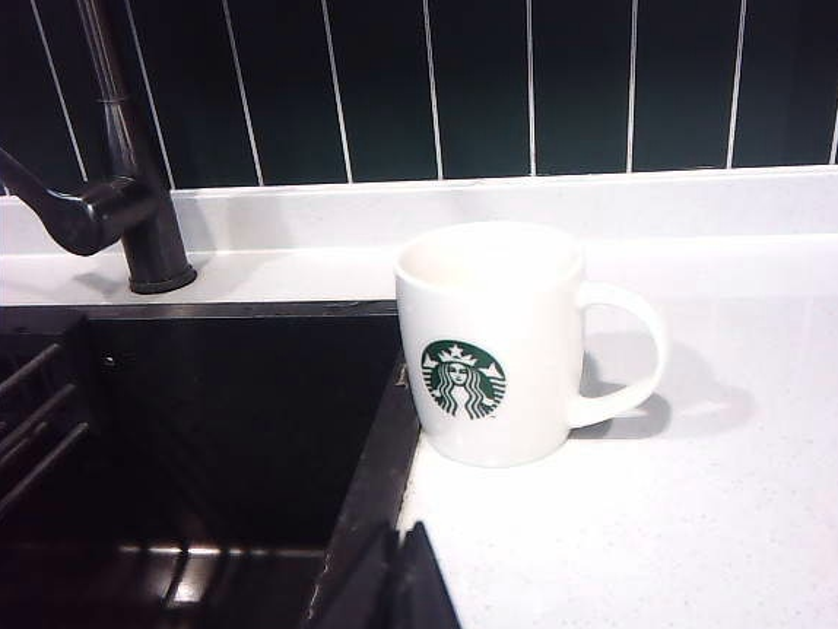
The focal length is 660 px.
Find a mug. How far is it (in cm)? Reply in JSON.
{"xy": [492, 343], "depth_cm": 27.1}
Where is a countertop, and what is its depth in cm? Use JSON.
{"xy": [755, 496], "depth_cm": 27.7}
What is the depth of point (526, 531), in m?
0.27
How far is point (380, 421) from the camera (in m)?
0.34
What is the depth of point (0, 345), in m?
0.44
